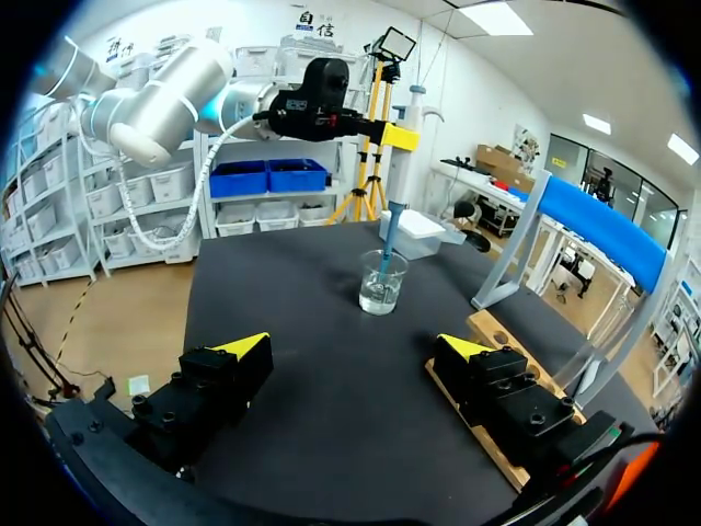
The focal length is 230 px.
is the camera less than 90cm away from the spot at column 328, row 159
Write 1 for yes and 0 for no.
0
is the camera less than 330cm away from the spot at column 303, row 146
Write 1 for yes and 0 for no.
1
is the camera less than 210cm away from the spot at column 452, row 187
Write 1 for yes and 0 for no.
0
